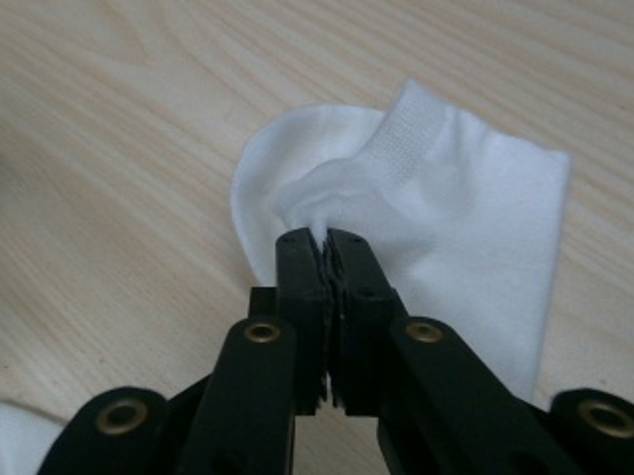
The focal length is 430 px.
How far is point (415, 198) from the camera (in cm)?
12.3
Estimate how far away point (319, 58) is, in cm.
16.3
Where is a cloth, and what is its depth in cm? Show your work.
Pixel: (411, 177)
Edges: (248, 144), (551, 277)
Apparent span = sqrt((551 - 248)^2 + (277 - 144)^2) = 331 px
Real span: about 9.8 cm
Distance from the camera = focal length * real span / apparent span = 430 * 9.8 / 331 = 12.7 cm
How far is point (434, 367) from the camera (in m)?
0.061
